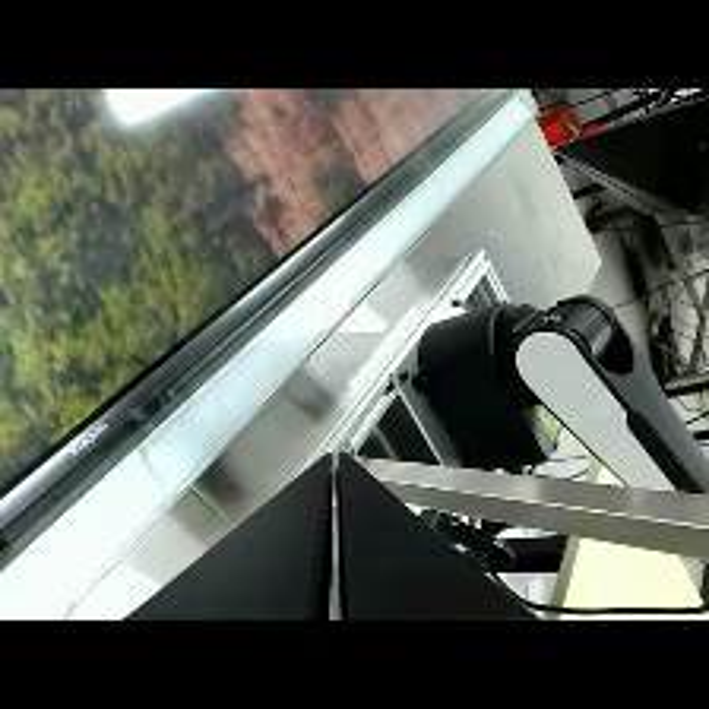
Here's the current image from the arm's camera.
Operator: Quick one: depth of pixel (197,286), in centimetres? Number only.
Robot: 53
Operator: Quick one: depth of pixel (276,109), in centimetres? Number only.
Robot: 63
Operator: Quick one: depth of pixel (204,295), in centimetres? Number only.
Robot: 53
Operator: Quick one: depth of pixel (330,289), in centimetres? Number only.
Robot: 62
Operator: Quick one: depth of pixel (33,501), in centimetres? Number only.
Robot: 41
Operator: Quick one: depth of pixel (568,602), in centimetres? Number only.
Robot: 72
